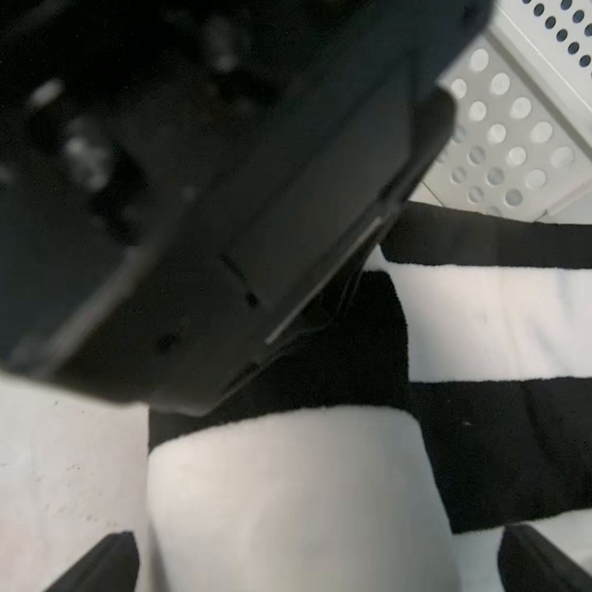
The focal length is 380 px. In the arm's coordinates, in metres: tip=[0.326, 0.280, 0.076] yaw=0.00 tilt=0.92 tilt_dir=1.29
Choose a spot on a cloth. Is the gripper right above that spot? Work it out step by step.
Cloth: at (569, 378)
Spot straight below the gripper: (308, 540)
Error right in the picture ≈ 0.156 m
Error up in the picture ≈ 0.063 m
Picture right, in the arm's axes = (cos(yaw), sin(yaw)) = (cos(0.00), sin(0.00)) = (1.000, 0.000)
Picture up, in the arm's axes = (-sin(yaw), cos(yaw)) = (0.000, 1.000)
Move = error right × picture right + error up × picture up = 0.156 × (1.000, 0.000) + 0.063 × (0.000, 1.000) = (0.156, 0.063) m
Target = tip + move = (0.326, 0.280) + (0.156, 0.063) = (0.482, 0.343) m
Length of the move = √(0.156² + 0.063²) = 0.168 m
Lined up (within 0.02 m)? 0.168 ≥ 0.02, so no
